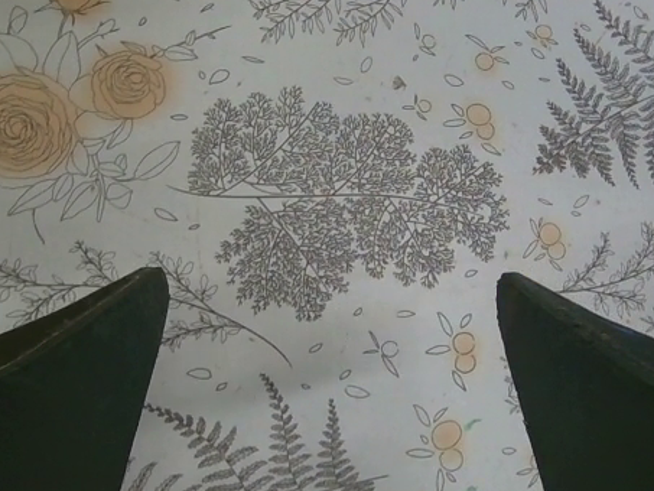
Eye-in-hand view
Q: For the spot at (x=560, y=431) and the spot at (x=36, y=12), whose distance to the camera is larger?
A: The spot at (x=36, y=12)
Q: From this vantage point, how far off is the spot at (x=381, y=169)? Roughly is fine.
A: 9 inches
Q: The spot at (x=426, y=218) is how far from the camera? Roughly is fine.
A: 9 inches
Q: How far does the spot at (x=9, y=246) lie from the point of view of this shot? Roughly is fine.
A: 8 inches
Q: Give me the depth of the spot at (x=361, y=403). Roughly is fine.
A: 9 inches
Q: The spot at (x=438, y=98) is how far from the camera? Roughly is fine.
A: 9 inches
